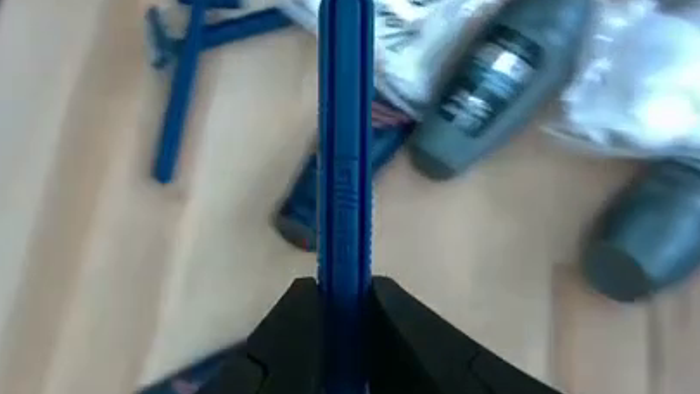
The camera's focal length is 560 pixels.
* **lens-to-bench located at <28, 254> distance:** 26.2 centimetres
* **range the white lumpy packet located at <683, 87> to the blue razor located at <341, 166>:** 22.5 centimetres
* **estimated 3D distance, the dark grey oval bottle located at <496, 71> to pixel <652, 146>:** 7.5 centimetres
